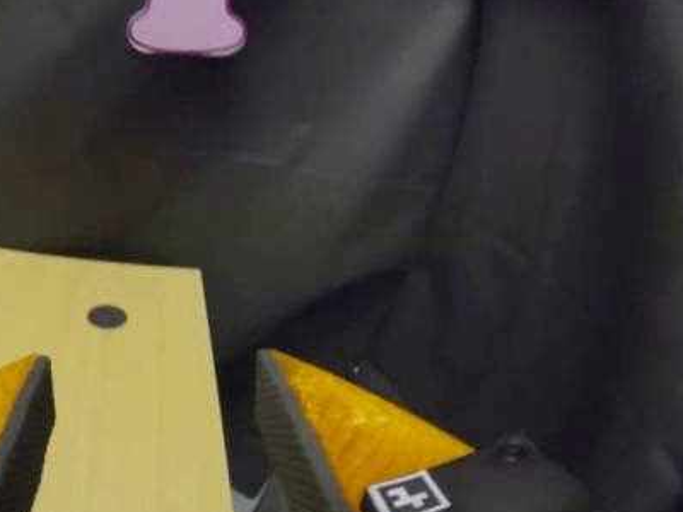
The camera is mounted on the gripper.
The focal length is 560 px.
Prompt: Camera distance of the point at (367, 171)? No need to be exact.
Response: ~37 inches

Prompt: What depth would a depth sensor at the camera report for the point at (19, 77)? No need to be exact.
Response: ~27 inches

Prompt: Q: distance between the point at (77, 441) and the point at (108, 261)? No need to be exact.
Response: ~17 inches

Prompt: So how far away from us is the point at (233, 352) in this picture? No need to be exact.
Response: ~42 inches

